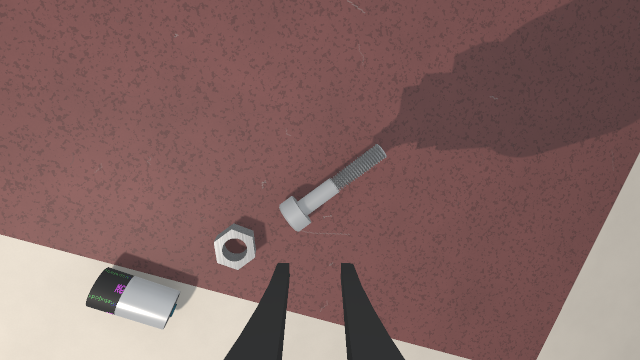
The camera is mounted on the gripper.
Of the spot at pixel [624, 208] and the battery located at [133, 298], the camera is closer to the battery located at [133, 298].
Of the bolt located at [328, 189] and the spot at pixel [582, 222], the camera is closer to the bolt located at [328, 189].
Relative to the camera, the spot at pixel [617, 101] sits at a depth of 26.8 centimetres.
The nut located at [230, 256] lies at roughly 24.1 centimetres from the camera.
The spot at pixel [202, 307] has a depth from the camera of 25.3 centimetres.
Judging by eye, the spot at pixel [241, 215] is 24.4 centimetres from the camera.
The actual distance between the nut located at [230, 256] and the bolt located at [328, 189] is close to 8.4 centimetres.
From where the picture was taken, the spot at pixel [531, 205] is about 27.5 centimetres away.
